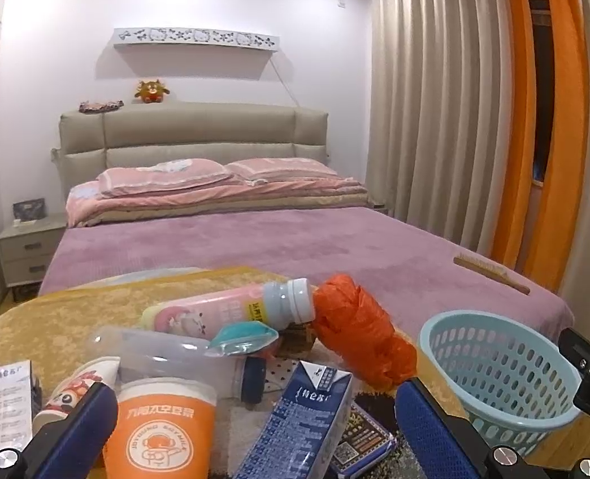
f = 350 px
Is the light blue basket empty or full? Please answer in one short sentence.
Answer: The light blue basket appears to be empty.
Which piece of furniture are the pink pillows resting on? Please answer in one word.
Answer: Bed
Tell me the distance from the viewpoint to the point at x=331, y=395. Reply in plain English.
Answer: The point at x=331, y=395 is at a depth of 0.2 m.
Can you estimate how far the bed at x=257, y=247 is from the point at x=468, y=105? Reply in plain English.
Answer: A straight line from the point at x=468, y=105 to the bed at x=257, y=247 would be 1.7 m long.
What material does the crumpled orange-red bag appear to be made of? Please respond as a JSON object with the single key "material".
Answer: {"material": "plastic"}
